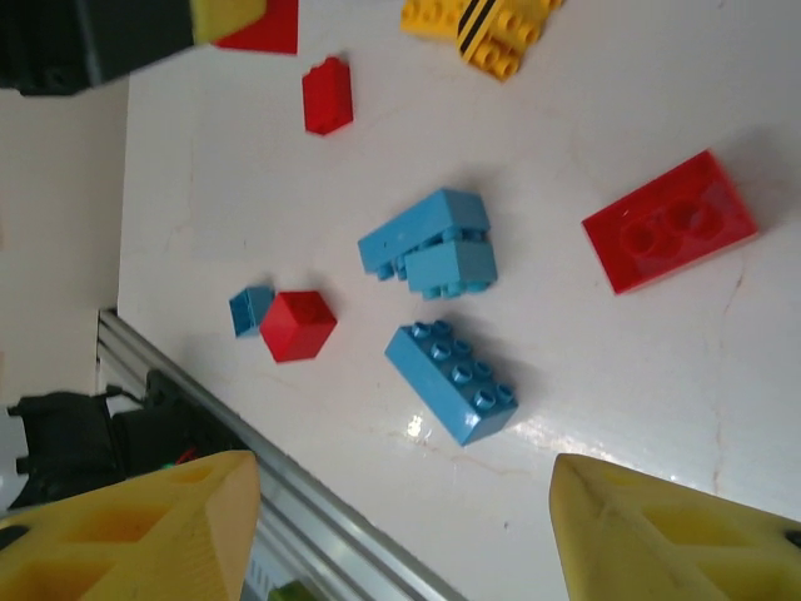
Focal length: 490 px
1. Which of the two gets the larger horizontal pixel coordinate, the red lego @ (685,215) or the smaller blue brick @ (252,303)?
the red lego
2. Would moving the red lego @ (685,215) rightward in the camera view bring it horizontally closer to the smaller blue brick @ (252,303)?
no
